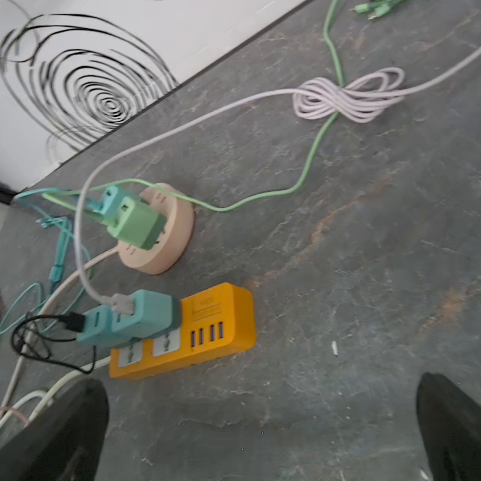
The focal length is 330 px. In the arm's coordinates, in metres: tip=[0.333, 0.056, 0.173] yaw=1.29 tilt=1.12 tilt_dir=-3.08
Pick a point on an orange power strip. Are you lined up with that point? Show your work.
Orange power strip: at (202, 328)
Spot straight below the gripper: (402, 404)
Error right in the picture ≈ -0.148 m
Error up in the picture ≈ 0.054 m
Picture right, in the arm's axes = (cos(yaw), sin(yaw)) = (cos(1.29), sin(1.29)) = (0.277, 0.961)
Picture up, in the arm's axes = (-sin(yaw), cos(yaw)) = (-0.961, 0.277)
Move = error right × picture right + error up × picture up = -0.148 × (0.277, 0.961) + 0.054 × (-0.961, 0.277) = (-0.093, -0.127) m
Target = tip + move = (0.333, 0.056) + (-0.093, -0.127) = (0.240, -0.071) m
Distance to move = √((-0.093)² + (-0.127)²) = 0.157 m
Lined up (within 0.02 m)? 0.157 ≥ 0.02, so no
